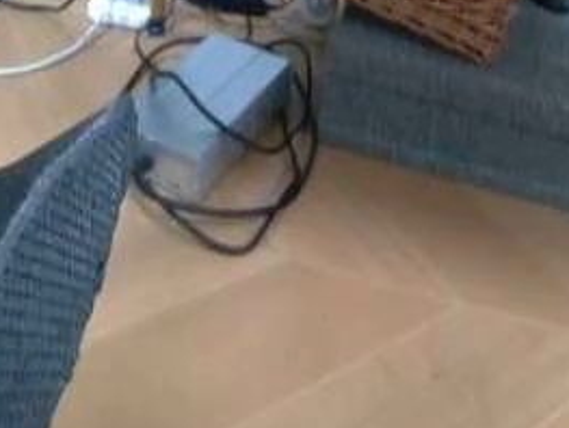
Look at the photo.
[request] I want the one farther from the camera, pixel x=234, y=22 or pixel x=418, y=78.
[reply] pixel x=234, y=22
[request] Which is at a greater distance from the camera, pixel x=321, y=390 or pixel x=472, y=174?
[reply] pixel x=472, y=174
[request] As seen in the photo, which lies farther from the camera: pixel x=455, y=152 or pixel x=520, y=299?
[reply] pixel x=455, y=152
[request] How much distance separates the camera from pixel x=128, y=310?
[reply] 72.6cm
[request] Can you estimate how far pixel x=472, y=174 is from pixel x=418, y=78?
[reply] 12.3cm
